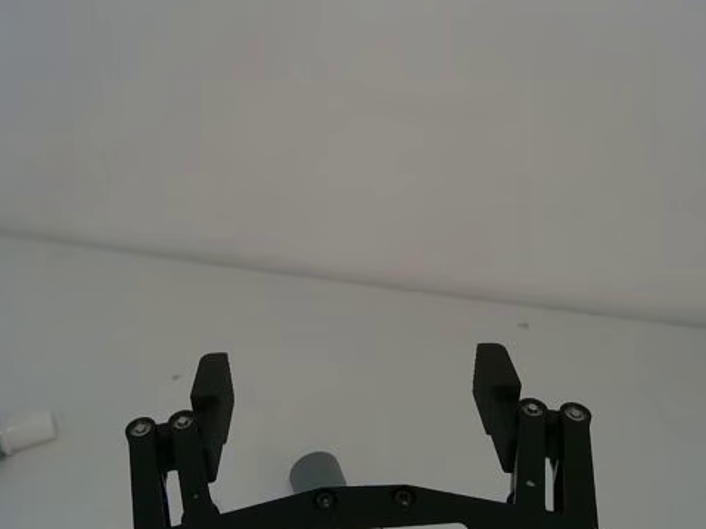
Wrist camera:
Which is nearer to the camera, would you say: the spot at pixel (264,124) or the spot at pixel (432,451)?
Answer: The spot at pixel (432,451).
Seen from the camera, which is farther off, the spot at pixel (665,263) or the spot at pixel (243,382)?
Answer: The spot at pixel (665,263).
distance from camera to the spot at pixel (90,423)?
Answer: 35.0 cm.
